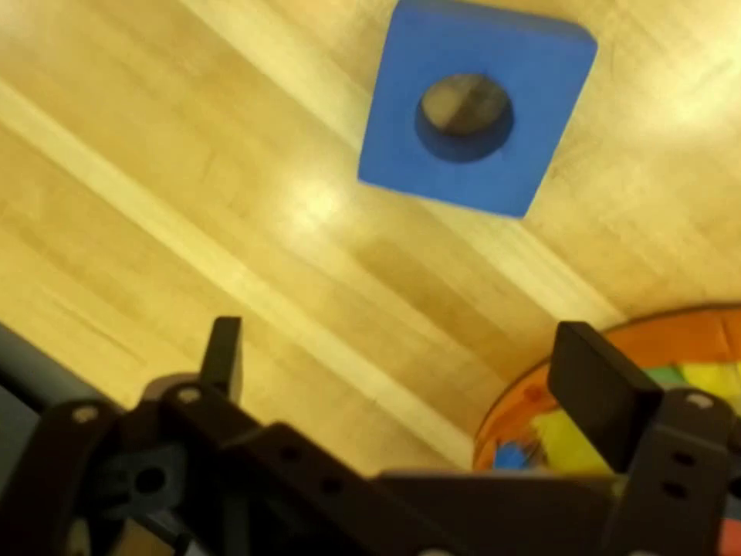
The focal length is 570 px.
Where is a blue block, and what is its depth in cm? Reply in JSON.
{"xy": [477, 171], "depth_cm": 23.6}
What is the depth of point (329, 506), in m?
0.078
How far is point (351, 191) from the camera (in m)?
0.297
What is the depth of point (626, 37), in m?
0.226
